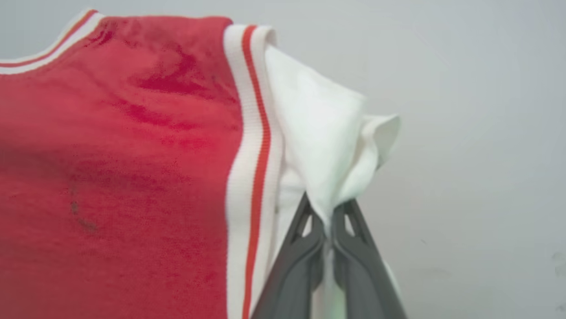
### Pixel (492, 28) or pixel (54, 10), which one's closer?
pixel (492, 28)

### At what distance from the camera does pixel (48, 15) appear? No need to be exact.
about 15 inches

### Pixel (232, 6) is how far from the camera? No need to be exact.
about 13 inches

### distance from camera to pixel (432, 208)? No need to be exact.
about 15 inches

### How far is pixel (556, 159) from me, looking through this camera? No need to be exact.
about 13 inches

